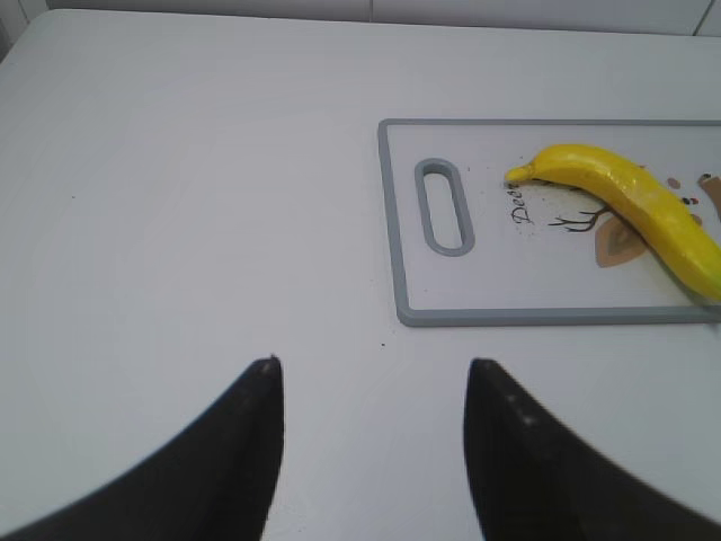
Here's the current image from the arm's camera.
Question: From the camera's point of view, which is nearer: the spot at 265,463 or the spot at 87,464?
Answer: the spot at 265,463

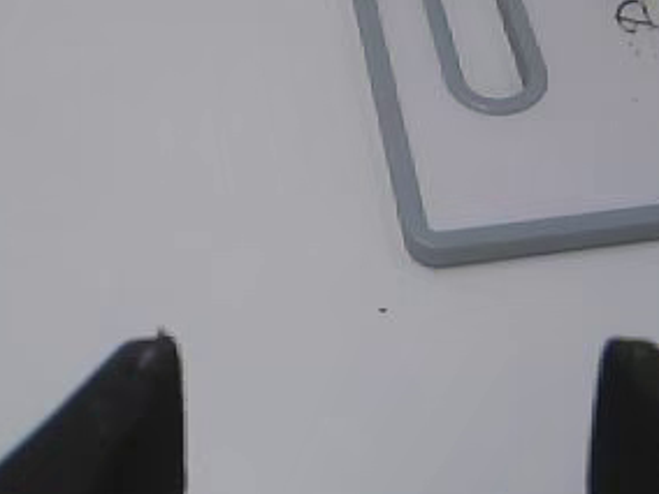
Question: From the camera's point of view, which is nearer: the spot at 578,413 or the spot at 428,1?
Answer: the spot at 578,413

